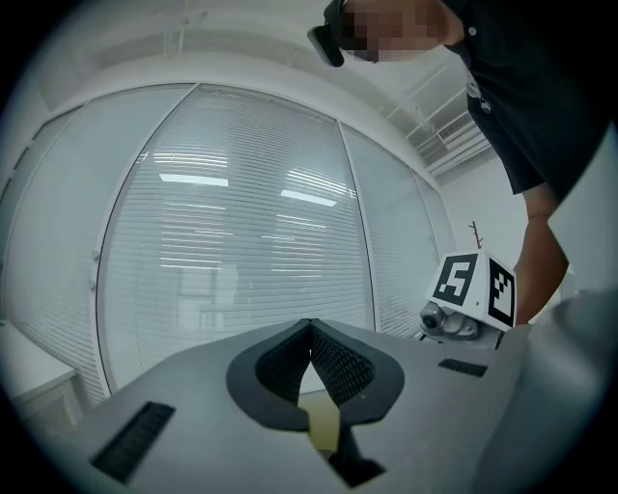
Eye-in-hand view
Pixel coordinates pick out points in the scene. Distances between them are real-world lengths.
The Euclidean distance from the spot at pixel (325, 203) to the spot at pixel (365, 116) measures 162.8 cm.
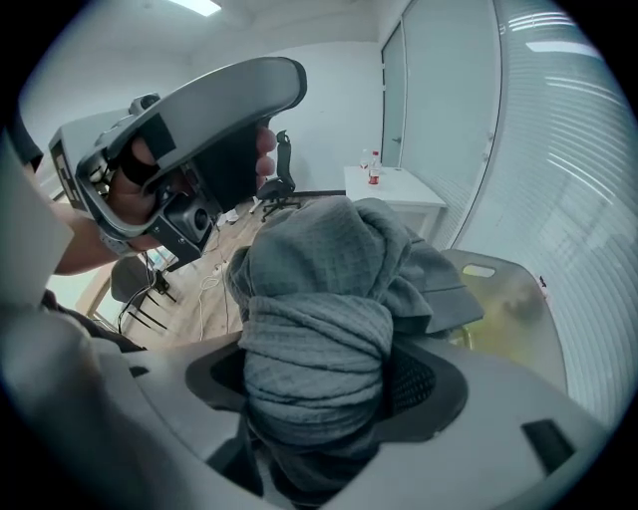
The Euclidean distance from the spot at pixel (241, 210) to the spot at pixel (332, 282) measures 311.5 cm.
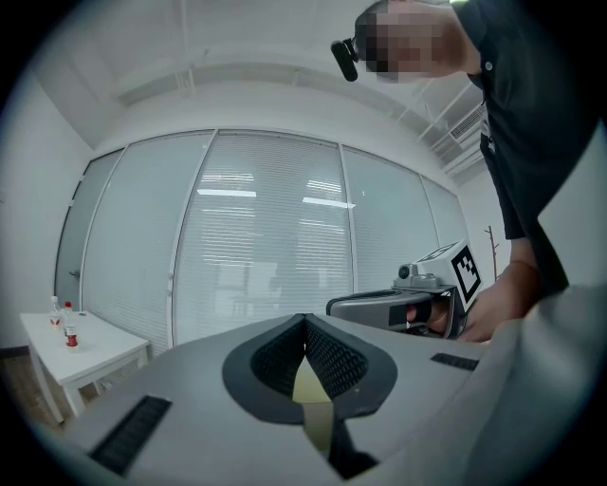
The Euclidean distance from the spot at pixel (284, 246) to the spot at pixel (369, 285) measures 60.9 cm.
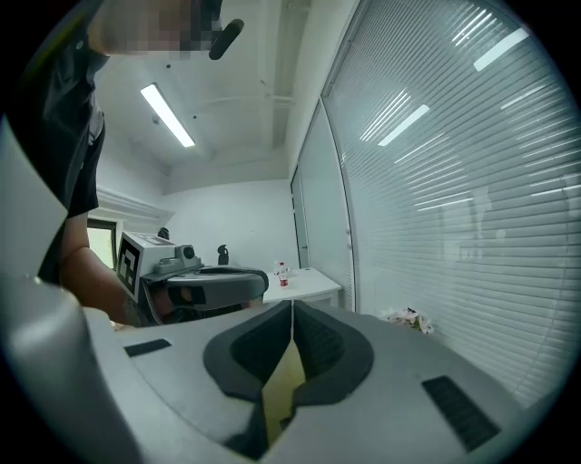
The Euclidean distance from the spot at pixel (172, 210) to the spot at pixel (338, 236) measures 349.4 cm.
